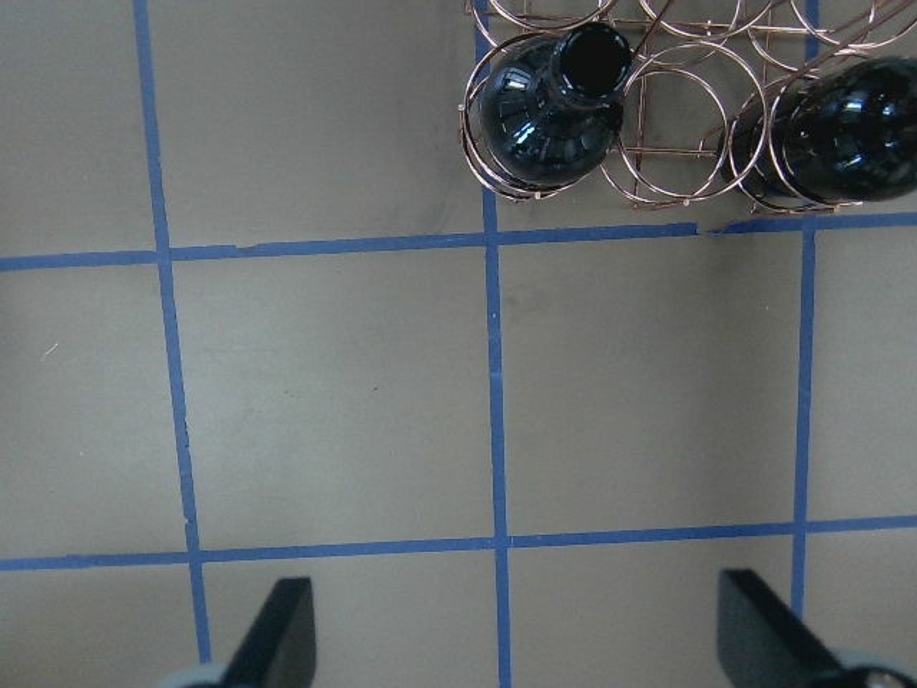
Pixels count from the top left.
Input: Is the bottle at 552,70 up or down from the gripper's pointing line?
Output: It's up.
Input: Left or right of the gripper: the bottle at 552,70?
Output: Right, I think.
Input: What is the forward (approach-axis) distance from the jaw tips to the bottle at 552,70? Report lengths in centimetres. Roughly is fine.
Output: That'd be 10 cm.
